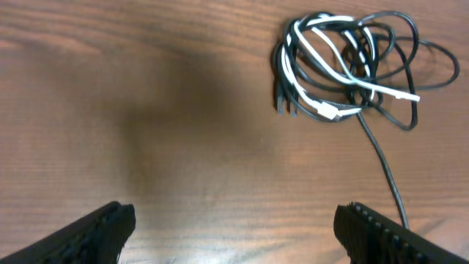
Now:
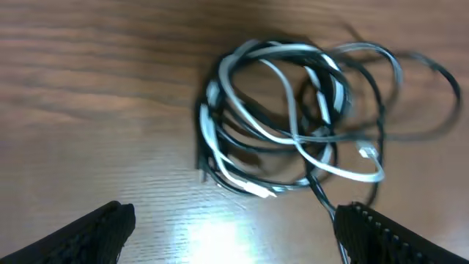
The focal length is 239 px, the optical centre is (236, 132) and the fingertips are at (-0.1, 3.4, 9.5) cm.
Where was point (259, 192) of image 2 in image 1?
[328, 113]
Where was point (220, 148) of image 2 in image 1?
[297, 82]
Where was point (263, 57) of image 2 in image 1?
[317, 26]
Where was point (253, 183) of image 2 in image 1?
[326, 103]
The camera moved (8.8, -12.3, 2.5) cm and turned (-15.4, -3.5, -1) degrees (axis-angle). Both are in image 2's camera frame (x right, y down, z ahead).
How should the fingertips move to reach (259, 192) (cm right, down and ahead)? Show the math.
In image 1: (328, 113)
Lens distortion: small
Corrected for the turn = (328, 113) rotated by (15.4, 3.5, 1) degrees = (352, 46)
Disparity in y = 46 − 192 = -146 px
Pixels from centre = 46 − 132 = -86 px
Depth = (focal length × move down − pixels from centre × move ahead) ÷ disparity = (239 × (-12.3) − (-86) × 2.5) ÷ (-146) = (-2939.7 − (-215)) ÷ (-146) = -2724.7 ÷ (-146) = 18.7 cm
Right of the camera = (x − centre x) × depth ÷ focal length = (259 − 236) × 18.7 ÷ 239 = 1.8 cm
Down from the camera = (y − centre y) × depth ÷ focal length = (192 − 132) × 18.7 ÷ 239 = 4.7 cm
Offset = (right, down, depth) − fingertips = (1.8, 4.7, 18.7) − (-0.1, 3.4, 9.5) = (1.9, 1.3, 9.2) cm
Between the fingers? no
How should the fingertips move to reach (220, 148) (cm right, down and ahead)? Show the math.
In image 1: (297, 82)
Lens distortion: small
Corrected for the turn = (297, 82) rotated by (15.4, 3.5, 1) degrees = (322, 9)
Disparity in y = 9 − 148 = -139 px
Pixels from centre = 9 − 132 = -123 px
Depth = (focal length × move down − pixels from centre × move ahead) ÷ disparity = (239 × (-12.3) − (-123) × 2.5) ÷ (-139) = (-2939.7 − (-307.5)) ÷ (-139) = -2632.2 ÷ (-139) = 18.9 cm
Right of the camera = (x − centre x) × depth ÷ focal length = (220 − 236) × 18.9 ÷ 239 = -1.3 cm
Down from the camera = (y − centre y) × depth ÷ focal length = (148 − 132) × 18.9 ÷ 239 = 1.3 cm
Offset = (right, down, depth) − fingertips = (-1.3, 1.3, 18.9) − (-0.1, 3.4, 9.5) = (-1.2, -2.1, 9.4) cm
Between the fingers? no
